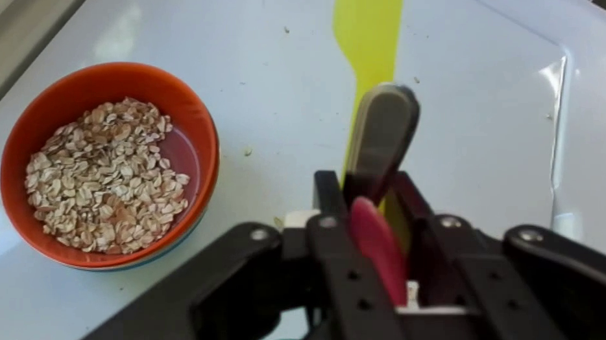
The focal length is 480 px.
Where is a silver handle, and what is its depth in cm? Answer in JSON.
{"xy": [387, 116], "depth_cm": 14.9}
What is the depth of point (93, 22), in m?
0.386
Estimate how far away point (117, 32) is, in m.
0.387
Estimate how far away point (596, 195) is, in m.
0.449
